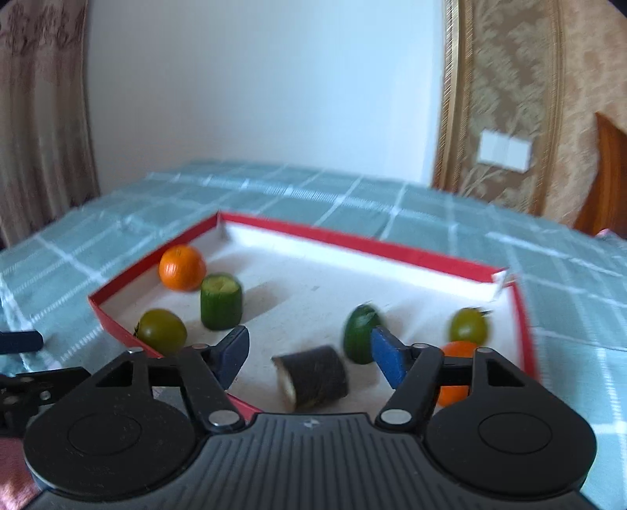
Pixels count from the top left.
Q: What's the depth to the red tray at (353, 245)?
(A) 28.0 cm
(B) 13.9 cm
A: (A) 28.0 cm
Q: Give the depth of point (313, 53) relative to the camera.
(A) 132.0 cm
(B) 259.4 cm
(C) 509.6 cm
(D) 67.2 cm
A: (D) 67.2 cm
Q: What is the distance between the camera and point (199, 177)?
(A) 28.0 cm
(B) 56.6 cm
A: (B) 56.6 cm
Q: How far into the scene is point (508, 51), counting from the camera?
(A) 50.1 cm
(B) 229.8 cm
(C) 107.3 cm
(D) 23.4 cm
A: (A) 50.1 cm
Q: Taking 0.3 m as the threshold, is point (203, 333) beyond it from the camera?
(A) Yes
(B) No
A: (B) No
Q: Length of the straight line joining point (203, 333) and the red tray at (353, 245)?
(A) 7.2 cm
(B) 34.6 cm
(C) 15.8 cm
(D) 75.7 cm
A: (C) 15.8 cm
